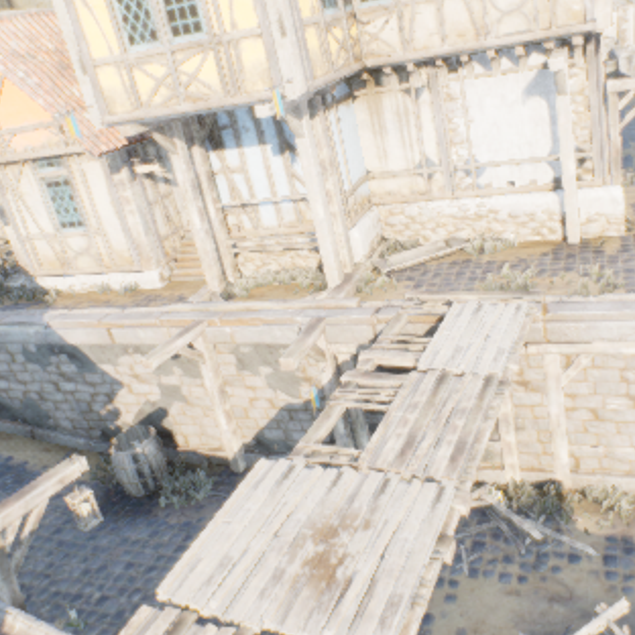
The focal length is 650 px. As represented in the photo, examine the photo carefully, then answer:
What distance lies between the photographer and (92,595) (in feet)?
39.2

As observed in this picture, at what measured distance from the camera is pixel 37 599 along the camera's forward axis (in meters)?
12.2

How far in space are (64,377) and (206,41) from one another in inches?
334

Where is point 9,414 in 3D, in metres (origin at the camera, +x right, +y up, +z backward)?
(-7.26, -2.20, -16.50)

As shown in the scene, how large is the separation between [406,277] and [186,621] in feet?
26.2

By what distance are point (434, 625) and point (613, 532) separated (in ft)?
10.6

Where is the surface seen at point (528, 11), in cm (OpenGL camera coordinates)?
(374, 543, -1077)

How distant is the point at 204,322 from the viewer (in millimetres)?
12698

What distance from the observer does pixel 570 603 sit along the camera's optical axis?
949 cm

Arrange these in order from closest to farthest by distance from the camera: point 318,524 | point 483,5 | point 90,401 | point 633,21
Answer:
point 318,524, point 483,5, point 90,401, point 633,21

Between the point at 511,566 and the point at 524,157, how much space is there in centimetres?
750

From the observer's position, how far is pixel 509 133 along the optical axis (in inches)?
490

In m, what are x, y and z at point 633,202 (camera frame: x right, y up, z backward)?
(7.10, 2.59, -13.84)

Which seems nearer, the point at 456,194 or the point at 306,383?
the point at 306,383

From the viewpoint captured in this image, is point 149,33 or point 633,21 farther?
point 633,21

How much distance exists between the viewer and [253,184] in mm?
13446

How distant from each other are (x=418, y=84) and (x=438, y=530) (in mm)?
9161

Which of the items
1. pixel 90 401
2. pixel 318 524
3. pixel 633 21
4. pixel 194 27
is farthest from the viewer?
pixel 633 21

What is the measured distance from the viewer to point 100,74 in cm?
1109

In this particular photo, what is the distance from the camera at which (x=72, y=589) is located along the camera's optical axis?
12.2m

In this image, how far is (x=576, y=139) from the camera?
12027 mm

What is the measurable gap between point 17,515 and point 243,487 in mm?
3246

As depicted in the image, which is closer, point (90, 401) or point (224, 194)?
point (224, 194)
